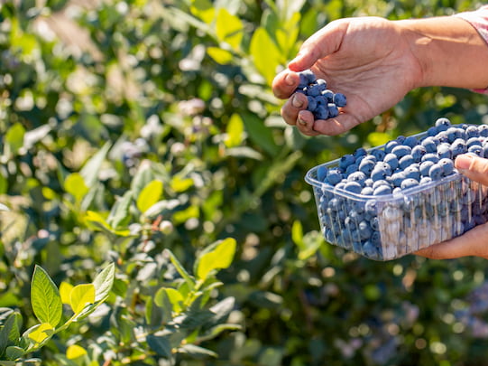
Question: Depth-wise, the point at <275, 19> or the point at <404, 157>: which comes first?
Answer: point at <404, 157>

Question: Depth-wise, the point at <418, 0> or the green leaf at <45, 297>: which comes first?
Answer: green leaf at <45, 297>

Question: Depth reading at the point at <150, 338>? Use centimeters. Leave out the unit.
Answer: 86.4

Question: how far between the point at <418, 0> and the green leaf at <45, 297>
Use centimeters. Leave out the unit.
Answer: 55.5

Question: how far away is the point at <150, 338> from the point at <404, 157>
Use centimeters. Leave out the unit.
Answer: 24.6

